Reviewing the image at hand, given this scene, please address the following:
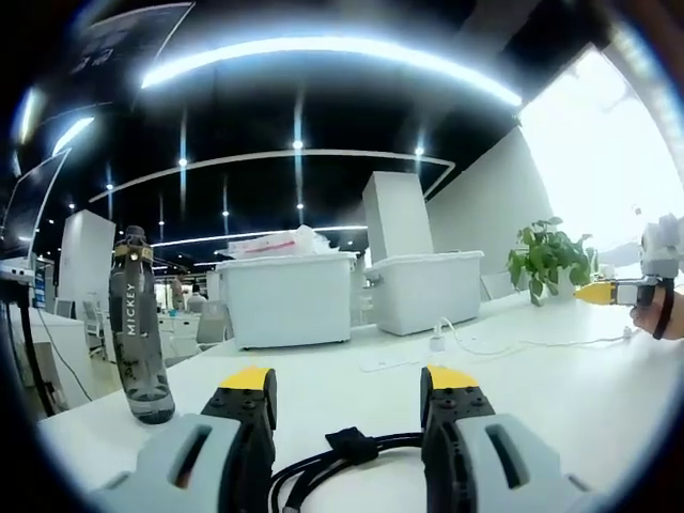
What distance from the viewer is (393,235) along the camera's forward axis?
116.60 inches

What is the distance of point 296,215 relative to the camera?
4.704m

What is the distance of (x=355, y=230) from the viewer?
18.174ft

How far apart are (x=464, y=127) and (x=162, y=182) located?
15.773 ft

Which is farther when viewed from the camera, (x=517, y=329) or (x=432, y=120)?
(x=432, y=120)

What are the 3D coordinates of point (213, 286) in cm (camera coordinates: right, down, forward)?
(-376.5, 74.7, 537.5)

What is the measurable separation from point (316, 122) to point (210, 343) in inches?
103.67

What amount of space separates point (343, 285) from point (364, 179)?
11.321ft

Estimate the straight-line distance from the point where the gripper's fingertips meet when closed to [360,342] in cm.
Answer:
56.0

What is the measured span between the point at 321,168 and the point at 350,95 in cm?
150.0

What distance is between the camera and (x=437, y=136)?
8.572ft

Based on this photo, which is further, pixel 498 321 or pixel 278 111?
pixel 278 111

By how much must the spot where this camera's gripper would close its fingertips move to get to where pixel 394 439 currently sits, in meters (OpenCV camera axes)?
(0.041, 0.101, 0.018)

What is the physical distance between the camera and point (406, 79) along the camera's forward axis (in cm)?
174.5

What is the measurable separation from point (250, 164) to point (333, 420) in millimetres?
3537

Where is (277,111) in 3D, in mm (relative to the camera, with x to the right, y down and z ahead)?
(-834, -1714, 2094)

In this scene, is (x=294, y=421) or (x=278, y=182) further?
(x=278, y=182)

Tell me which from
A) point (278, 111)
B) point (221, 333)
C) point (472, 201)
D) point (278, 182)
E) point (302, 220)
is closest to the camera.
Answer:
point (221, 333)

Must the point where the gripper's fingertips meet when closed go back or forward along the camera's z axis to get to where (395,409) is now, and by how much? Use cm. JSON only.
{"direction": "forward", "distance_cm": 10.0}

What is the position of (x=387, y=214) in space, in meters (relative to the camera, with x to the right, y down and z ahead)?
(0.521, -0.625, 3.012)

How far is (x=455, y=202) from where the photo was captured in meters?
3.525

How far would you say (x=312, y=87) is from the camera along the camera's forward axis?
1.831 m

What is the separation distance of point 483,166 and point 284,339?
3.439m

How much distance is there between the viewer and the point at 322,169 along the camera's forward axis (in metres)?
3.404

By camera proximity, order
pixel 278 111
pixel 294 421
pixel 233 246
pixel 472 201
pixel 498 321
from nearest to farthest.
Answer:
pixel 294 421, pixel 498 321, pixel 233 246, pixel 278 111, pixel 472 201

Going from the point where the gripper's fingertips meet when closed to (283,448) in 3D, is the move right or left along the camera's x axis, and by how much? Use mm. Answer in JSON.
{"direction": "left", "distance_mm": 62}

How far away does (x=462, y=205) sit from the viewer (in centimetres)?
334.5
